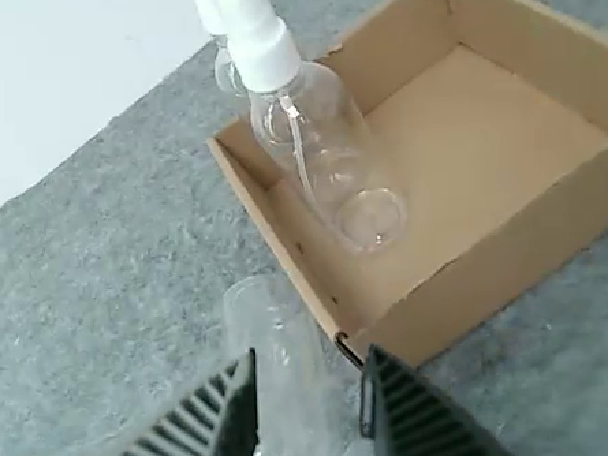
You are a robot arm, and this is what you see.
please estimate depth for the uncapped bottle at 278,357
The uncapped bottle at 278,357 sits about 0.288 m away.
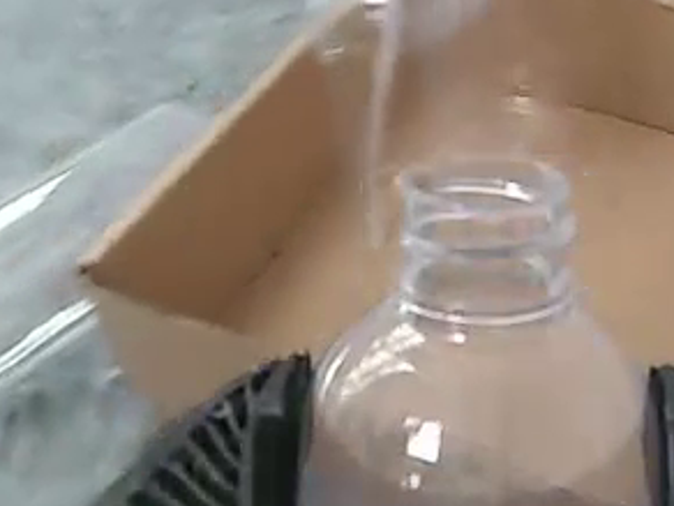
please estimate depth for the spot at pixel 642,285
The spot at pixel 642,285 sits about 0.277 m away.
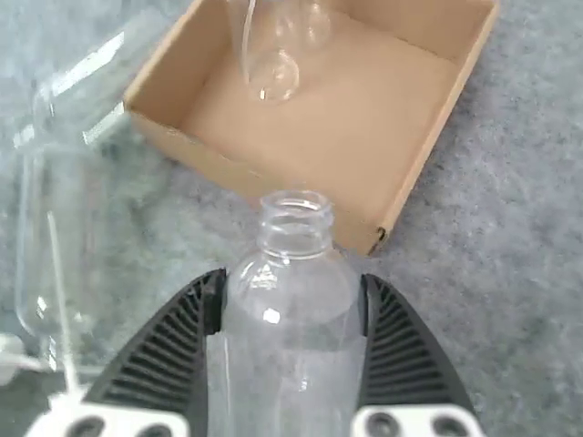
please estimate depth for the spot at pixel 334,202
The spot at pixel 334,202 sits about 0.255 m away.
